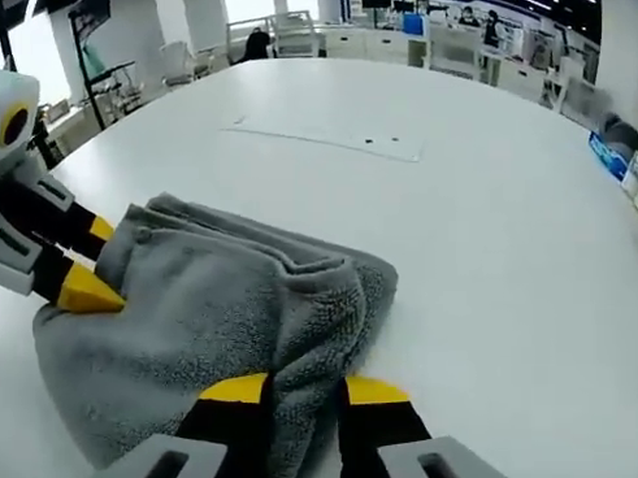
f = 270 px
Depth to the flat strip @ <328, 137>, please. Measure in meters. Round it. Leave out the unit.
0.32
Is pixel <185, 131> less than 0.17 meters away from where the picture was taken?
no
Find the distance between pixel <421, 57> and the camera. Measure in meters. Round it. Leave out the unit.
2.03
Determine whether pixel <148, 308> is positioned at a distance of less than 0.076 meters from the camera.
no
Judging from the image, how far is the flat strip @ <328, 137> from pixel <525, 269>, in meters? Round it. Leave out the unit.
0.25
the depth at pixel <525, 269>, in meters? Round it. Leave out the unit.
0.17
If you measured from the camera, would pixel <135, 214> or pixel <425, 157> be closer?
pixel <135, 214>
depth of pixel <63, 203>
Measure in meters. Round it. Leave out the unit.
0.13
